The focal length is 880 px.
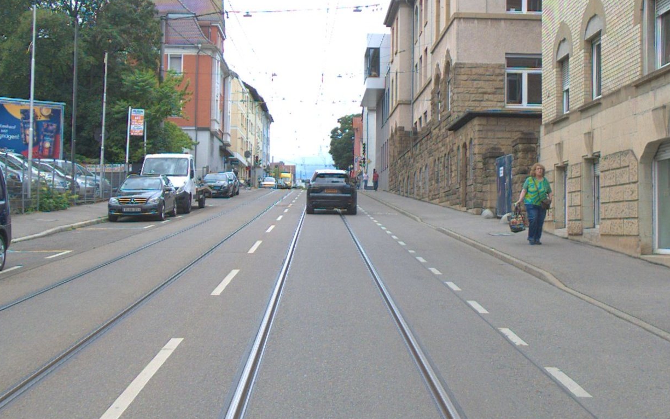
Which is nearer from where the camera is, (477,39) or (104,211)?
(104,211)

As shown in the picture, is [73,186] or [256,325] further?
[73,186]

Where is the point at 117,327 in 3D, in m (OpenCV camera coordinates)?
(-2.22, 1.15, 9.12)

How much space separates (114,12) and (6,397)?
4456 centimetres

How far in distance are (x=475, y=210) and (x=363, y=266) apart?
18.6 meters

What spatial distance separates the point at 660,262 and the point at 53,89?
41309 mm

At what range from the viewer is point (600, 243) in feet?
61.1

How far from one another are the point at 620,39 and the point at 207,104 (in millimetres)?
58141

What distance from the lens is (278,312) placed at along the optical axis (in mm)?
10352

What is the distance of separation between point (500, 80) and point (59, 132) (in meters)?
23.0

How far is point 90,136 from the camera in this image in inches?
1863

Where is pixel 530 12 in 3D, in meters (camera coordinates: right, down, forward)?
(8.64, -8.30, 38.67)

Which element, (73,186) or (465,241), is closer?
(465,241)

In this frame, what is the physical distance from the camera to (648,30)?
52.4ft

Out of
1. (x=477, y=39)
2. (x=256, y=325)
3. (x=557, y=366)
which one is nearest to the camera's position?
(x=557, y=366)

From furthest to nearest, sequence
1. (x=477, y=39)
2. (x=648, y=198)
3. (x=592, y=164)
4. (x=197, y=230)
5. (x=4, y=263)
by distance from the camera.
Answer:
(x=477, y=39)
(x=197, y=230)
(x=592, y=164)
(x=648, y=198)
(x=4, y=263)

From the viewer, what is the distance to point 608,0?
18164 mm

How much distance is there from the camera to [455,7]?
127 feet

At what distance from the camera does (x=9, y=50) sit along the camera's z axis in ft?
150

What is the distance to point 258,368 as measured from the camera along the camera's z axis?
7.44m

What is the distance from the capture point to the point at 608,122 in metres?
18.0

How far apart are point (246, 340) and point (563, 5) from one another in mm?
15679

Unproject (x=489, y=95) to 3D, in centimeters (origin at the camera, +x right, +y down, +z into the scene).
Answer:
(673, -473, 3821)
